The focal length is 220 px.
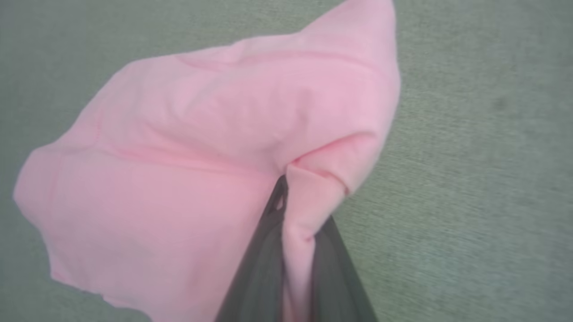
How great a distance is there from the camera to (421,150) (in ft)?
0.417

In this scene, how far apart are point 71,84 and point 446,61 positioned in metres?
0.298

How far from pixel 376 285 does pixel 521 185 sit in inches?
3.74

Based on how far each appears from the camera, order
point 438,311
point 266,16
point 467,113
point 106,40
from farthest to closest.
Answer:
point 106,40
point 266,16
point 467,113
point 438,311

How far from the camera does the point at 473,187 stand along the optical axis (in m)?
0.118

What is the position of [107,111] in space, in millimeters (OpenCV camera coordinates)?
(-127, -34, 153)

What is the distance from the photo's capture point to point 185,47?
6.93 inches

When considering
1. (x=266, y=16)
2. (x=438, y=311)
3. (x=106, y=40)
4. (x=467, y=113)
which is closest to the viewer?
(x=438, y=311)

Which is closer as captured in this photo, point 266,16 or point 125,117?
point 125,117

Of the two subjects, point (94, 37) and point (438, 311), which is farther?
point (94, 37)

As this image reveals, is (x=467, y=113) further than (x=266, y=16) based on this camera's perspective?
No

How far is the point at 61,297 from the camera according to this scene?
0.481 ft

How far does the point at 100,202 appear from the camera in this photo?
136 mm

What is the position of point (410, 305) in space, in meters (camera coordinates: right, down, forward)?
(0.063, 0.074, 0.110)

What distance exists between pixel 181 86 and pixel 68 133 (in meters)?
0.102

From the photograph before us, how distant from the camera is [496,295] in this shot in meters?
0.105

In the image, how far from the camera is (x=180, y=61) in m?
0.154

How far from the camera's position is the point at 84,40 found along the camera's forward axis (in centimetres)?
20.2

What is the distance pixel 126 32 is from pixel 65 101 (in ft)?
0.265

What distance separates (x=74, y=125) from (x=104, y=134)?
0.119 feet

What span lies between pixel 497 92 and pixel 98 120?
0.264 m

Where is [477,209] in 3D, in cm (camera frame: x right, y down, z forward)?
(10.2, 2.7, 11.5)

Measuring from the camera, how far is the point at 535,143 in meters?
0.118
